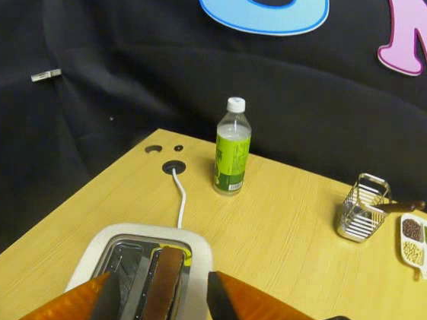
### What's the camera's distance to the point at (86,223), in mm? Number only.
417

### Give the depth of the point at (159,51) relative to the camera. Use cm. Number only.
62.4

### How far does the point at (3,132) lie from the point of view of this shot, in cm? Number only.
57.9

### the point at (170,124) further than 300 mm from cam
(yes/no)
Yes.

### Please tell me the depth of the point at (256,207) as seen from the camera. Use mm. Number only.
491

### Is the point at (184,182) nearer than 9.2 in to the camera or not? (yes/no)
No.

